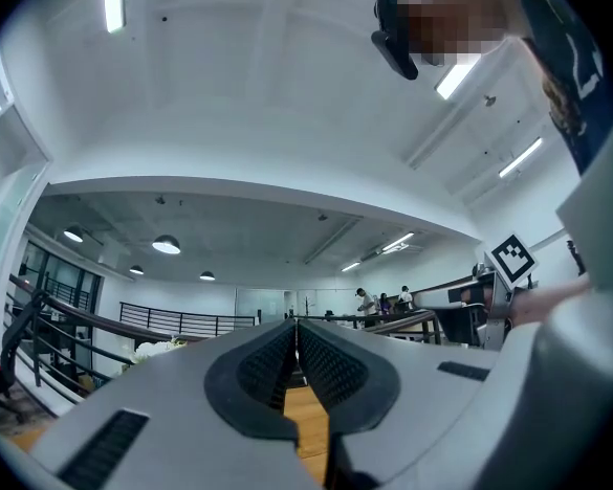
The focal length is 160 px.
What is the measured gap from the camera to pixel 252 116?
173.3 cm

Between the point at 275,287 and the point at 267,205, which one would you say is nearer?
the point at 267,205

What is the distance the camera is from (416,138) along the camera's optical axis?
2378mm

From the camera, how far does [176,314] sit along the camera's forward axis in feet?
17.361

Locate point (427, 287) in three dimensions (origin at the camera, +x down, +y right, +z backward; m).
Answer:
(1.480, 4.251, -4.776)

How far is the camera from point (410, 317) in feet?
4.407

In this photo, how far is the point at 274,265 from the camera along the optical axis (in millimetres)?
6813

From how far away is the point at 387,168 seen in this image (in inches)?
87.07

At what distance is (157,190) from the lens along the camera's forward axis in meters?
1.078

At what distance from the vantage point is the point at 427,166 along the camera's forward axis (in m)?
2.824

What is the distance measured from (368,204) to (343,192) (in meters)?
0.310

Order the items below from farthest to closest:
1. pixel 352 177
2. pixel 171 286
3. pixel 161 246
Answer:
pixel 171 286 → pixel 161 246 → pixel 352 177

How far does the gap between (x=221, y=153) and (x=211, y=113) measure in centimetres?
100.7

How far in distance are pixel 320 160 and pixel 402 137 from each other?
206.3 centimetres

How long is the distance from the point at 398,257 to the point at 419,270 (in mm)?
1033

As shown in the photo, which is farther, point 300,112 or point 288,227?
point 288,227

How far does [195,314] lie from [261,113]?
7.286 metres

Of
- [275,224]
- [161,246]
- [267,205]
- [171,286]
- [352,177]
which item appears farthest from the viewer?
[171,286]

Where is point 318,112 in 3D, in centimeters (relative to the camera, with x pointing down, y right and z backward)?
(-204.2, 20.2, -202.4)

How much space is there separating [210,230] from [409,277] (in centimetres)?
713.0

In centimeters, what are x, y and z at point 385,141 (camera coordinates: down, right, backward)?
(-190.4, 147.2, -248.5)

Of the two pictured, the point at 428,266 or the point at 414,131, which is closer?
the point at 414,131

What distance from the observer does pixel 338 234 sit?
4959mm
